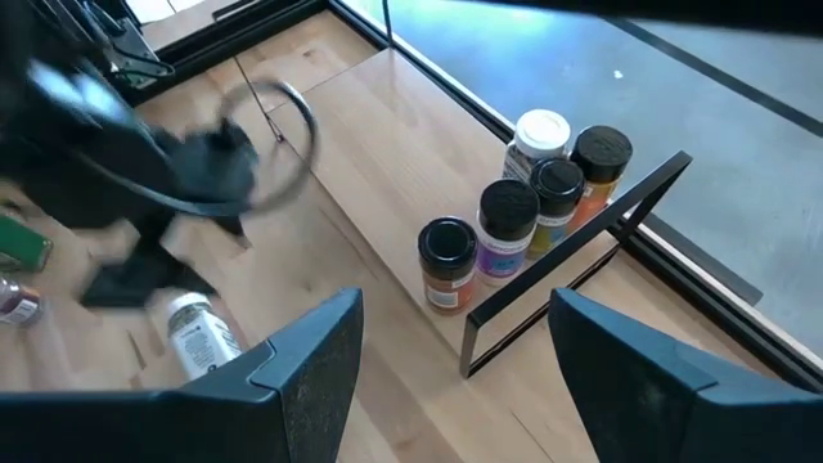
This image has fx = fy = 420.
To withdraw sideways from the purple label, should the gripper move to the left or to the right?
Left.
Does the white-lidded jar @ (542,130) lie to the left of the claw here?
No.
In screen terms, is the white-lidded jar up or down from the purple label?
Up.
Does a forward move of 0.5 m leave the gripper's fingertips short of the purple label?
No.
